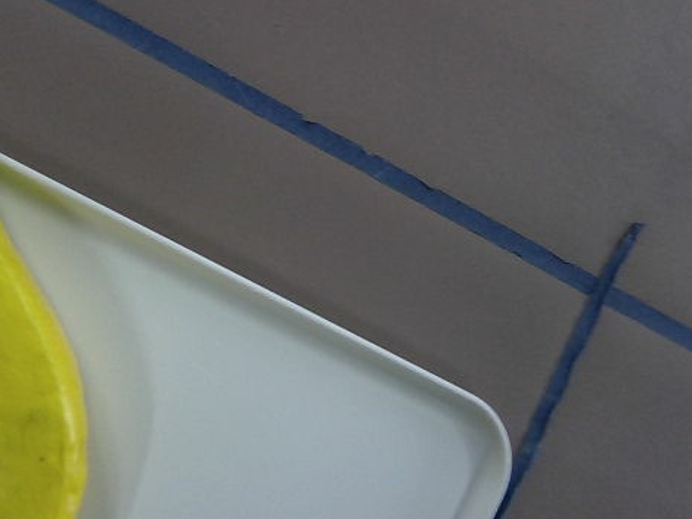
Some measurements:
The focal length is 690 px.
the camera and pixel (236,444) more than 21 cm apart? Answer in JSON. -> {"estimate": true}
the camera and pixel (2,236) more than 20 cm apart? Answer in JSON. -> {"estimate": true}
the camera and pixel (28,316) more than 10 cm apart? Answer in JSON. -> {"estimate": true}
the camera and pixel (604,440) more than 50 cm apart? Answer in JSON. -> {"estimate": false}
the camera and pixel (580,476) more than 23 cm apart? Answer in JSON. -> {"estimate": true}
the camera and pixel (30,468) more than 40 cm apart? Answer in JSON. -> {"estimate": false}
